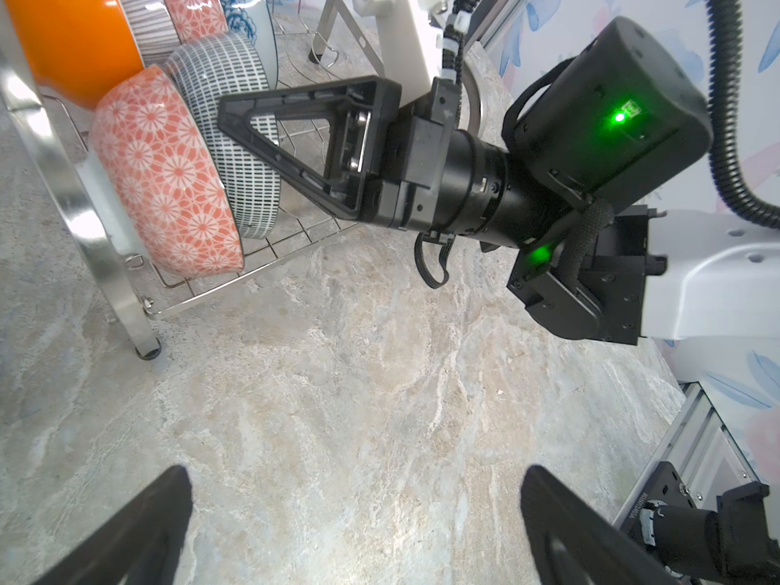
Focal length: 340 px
The width across the pink floral bowl @ <148, 142> works out to 0.048 meters.
distance from the orange bowl @ <66, 7> to the pink floral bowl @ <148, 142> is roughly 0.097 meters
